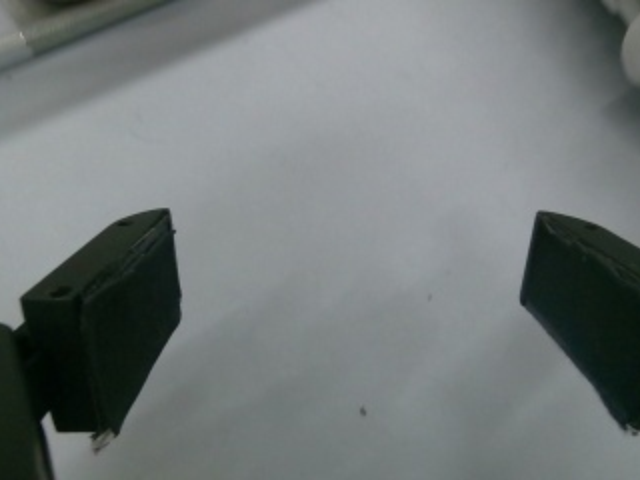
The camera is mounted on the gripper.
the surface at x=571, y=253 depth estimate:
8.0 centimetres
nearest pick (the surface at x=467, y=215, the surface at x=113, y=63):
the surface at x=467, y=215
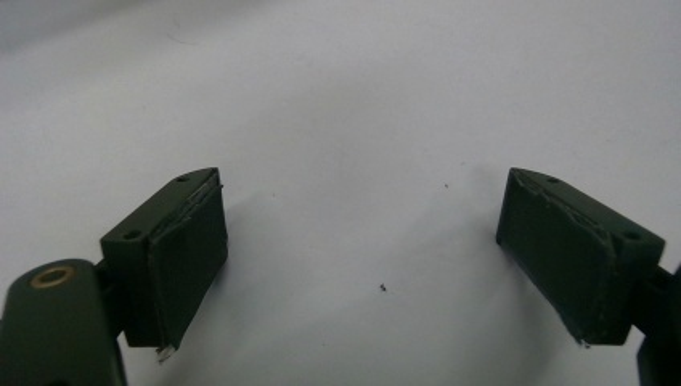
the surface at x=612, y=224 depth estimate:
6.2 centimetres
nearest pick (the surface at x=8, y=192, the surface at x=140, y=322):
the surface at x=140, y=322
